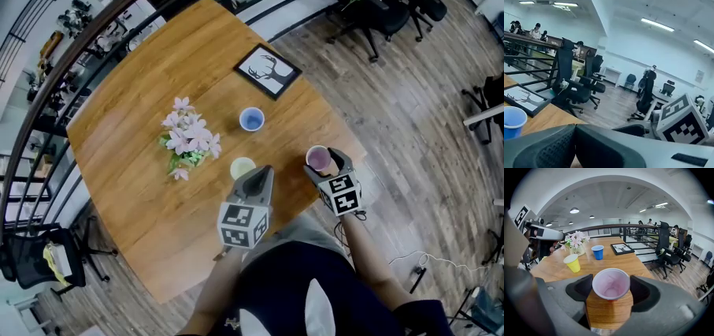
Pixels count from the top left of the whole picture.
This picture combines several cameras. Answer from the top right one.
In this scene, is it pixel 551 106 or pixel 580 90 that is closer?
pixel 551 106

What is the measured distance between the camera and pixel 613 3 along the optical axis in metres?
3.84

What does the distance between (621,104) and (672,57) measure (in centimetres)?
376.2

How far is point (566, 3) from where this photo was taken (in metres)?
3.67

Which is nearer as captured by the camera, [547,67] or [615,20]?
[547,67]

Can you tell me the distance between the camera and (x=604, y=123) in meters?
2.00

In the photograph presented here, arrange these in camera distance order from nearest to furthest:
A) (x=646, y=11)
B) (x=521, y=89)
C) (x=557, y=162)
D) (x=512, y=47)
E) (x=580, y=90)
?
(x=557, y=162) < (x=521, y=89) < (x=580, y=90) < (x=512, y=47) < (x=646, y=11)

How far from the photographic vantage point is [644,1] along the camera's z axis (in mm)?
3412

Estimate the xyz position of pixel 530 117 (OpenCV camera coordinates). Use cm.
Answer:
(-25.1, 12.4, 29.5)

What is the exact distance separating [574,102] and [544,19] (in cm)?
525.6

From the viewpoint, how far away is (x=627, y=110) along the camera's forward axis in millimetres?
3085

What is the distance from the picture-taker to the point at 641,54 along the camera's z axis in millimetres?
5254

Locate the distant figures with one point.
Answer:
[536,30]

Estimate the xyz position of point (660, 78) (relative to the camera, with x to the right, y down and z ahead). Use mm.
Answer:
(2500, -226, 5396)

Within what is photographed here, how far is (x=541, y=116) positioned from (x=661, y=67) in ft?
18.97

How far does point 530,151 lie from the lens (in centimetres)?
5.1

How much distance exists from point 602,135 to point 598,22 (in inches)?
152.88

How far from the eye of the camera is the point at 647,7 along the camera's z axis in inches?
146.83
